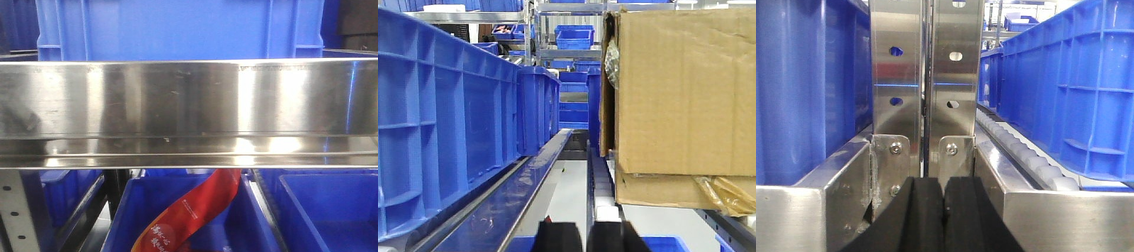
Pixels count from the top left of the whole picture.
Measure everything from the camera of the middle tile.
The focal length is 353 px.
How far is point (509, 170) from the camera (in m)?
0.54
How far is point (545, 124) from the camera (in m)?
0.75
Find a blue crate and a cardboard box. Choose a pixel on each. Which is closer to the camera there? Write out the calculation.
Blue crate: at (435, 113), depth ~ 29.8 cm
Cardboard box: at (704, 99), depth ~ 33.1 cm
Compare the depths: 29.8 < 33.1
Closer to the camera: blue crate
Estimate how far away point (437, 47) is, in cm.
30.2
